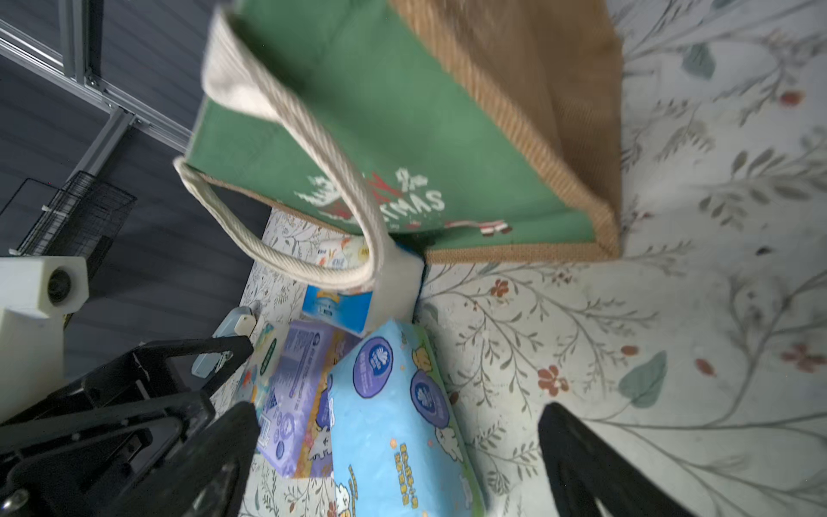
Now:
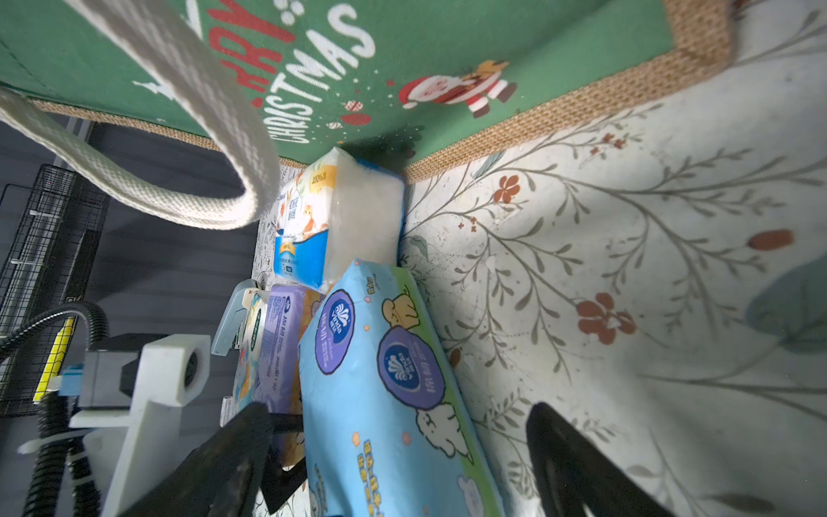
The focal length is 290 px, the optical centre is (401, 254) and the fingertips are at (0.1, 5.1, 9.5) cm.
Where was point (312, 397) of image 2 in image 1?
[348, 415]
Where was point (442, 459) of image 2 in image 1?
[450, 461]
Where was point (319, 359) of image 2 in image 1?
[358, 386]
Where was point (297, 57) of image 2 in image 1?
[399, 201]
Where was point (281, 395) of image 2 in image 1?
[303, 413]
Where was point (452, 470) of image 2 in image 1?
[456, 469]
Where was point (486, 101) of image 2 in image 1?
[492, 230]
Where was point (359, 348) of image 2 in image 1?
[396, 381]
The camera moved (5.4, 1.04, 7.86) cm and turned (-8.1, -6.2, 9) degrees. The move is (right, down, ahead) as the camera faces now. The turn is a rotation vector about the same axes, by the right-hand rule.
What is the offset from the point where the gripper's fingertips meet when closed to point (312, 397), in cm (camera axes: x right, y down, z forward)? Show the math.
In image 1: (348, 415)
Lens distortion: small
Without the rotation = (348, 415) rotated by (8.1, 6.2, -9) degrees = (403, 367)
Disparity in x = 403 - 312 = 91 px
Pixels from centre = 403 - 401 = 2 px
Depth = (focal length * move right - pixels from centre * move ahead) / disparity = (290 * 5.4 - 2 * 7.86) / 91 = (1566 - 15.72) / 91 = 1550.28 / 91 = 17.0 cm
Right of the camera ~ -5.2 cm
Down from the camera ~ 7.9 cm
Offset = (right, down, depth) - fingertips = (-5.2, 7.9, 17.0) - (0.1, 5.1, 9.5) = (-5.3, 2.8, 7.5) cm
Between the fingers? no
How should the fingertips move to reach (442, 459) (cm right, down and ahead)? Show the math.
In image 1: (450, 461)
Lens distortion: small
Without the rotation = (450, 461) rotated by (8.1, 6.2, -9) degrees = (505, 398)
Disparity in x = 505 - 442 = 63 px
Pixels from centre = 505 - 401 = 104 px
Depth = (focal length * move right - pixels from centre * move ahead) / disparity = (290 * 5.4 - 104 * 7.86) / 63 = (1566 - 817.44) / 63 = 748.56 / 63 = 11.9 cm
Right of the camera ~ 1.7 cm
Down from the camera ~ 7.8 cm
Offset = (right, down, depth) - fingertips = (1.7, 7.8, 11.9) - (0.1, 5.1, 9.5) = (1.6, 2.7, 2.4) cm
Between the fingers? no
